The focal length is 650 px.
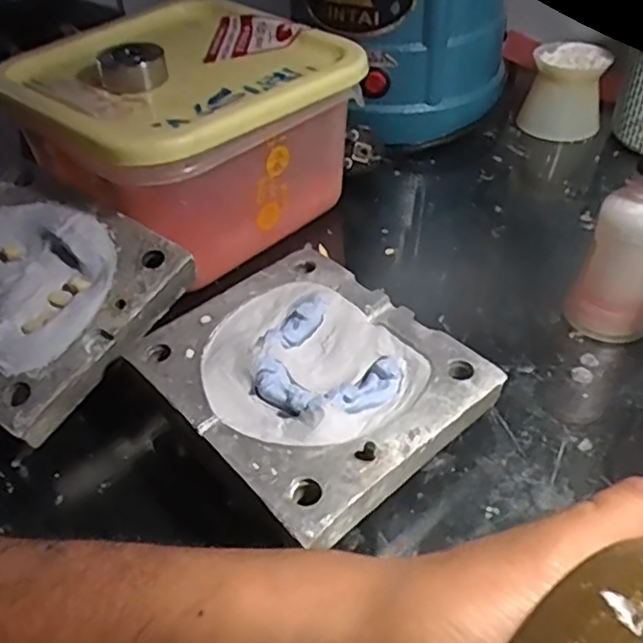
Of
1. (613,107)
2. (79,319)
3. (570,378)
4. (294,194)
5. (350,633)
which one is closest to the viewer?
(350,633)

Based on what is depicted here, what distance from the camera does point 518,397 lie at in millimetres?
315

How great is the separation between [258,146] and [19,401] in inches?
6.68

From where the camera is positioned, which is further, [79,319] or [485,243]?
[485,243]

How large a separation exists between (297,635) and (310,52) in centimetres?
32.4

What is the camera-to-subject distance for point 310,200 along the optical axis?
1.322 ft

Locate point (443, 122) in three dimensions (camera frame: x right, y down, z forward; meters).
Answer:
(0.090, -0.148, 0.483)

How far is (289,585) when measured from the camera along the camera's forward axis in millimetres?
162

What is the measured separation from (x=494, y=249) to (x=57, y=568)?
0.312 m

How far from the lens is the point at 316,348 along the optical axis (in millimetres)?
293

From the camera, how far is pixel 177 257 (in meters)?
0.308

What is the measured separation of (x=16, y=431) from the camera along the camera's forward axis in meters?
0.273

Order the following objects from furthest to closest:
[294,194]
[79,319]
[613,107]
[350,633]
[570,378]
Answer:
[613,107]
[294,194]
[570,378]
[79,319]
[350,633]

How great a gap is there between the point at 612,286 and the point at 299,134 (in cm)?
18.3

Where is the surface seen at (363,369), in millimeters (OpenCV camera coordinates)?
(18, 21, 286)

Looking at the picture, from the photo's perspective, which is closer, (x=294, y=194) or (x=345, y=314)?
(x=345, y=314)

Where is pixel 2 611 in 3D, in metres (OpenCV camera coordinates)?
(-0.084, 0.077, 0.169)

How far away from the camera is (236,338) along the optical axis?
293mm

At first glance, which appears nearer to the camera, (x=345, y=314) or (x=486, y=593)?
(x=486, y=593)

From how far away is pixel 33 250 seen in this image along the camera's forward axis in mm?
319

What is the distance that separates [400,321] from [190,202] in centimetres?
11.8

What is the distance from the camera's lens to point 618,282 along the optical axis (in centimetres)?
32.1

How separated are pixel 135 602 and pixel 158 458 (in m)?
0.176
